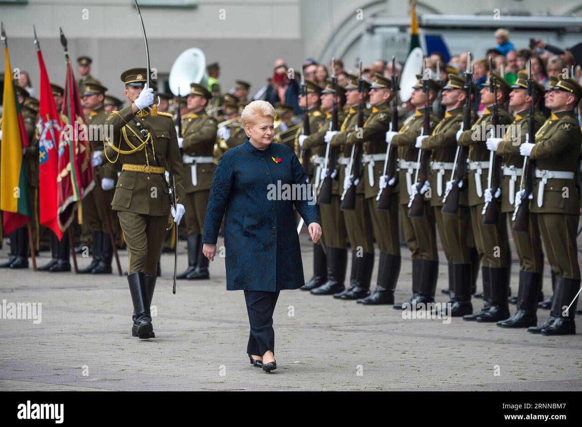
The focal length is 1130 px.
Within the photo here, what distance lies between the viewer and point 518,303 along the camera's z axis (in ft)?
31.5

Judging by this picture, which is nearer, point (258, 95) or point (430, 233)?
point (430, 233)

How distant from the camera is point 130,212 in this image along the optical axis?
8.91 m

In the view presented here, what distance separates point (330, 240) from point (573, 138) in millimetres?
3549

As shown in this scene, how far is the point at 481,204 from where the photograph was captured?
992 cm

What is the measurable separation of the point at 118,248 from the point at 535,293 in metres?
8.05

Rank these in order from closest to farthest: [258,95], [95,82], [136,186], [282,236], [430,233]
1. [282,236]
2. [136,186]
3. [430,233]
4. [95,82]
5. [258,95]

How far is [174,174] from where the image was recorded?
9227 millimetres

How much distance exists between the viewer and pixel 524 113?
9624 mm

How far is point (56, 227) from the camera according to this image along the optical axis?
42.7 feet

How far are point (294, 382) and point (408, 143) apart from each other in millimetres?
4136

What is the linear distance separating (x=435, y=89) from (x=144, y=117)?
10.6 ft

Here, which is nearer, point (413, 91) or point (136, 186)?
point (136, 186)

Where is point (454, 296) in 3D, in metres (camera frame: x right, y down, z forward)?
(1.50, 0.77, 10.40)

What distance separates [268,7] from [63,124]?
10.2 metres

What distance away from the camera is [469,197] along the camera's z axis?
33.0ft

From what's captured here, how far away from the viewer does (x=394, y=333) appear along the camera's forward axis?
9194 mm

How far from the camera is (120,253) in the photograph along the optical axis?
51.7 feet

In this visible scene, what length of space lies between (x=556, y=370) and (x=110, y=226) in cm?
656

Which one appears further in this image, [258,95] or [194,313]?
[258,95]

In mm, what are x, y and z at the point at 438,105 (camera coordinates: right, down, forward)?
(1907, -1398, 14609)

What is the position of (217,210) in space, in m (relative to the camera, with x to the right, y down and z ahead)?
(-0.49, -0.02, 7.57)

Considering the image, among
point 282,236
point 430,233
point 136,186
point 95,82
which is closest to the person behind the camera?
point 282,236
